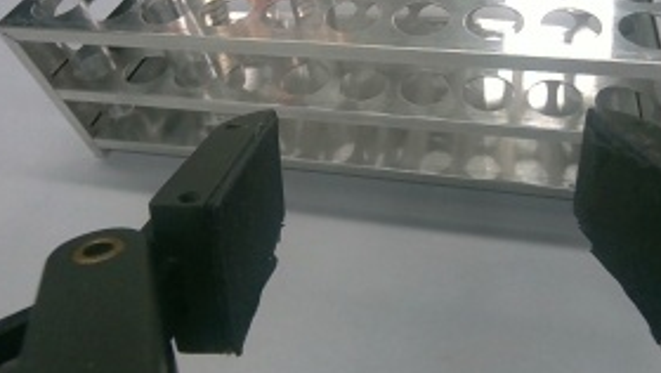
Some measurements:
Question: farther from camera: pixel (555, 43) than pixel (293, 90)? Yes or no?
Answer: No.

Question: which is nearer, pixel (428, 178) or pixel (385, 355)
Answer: Pixel (385, 355) is nearer the lens.

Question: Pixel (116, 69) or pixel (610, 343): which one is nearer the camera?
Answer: Pixel (610, 343) is closer to the camera.

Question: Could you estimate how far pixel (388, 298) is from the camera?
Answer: About 0.184 meters.

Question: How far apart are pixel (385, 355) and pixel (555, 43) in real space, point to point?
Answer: Estimated: 0.113 meters.

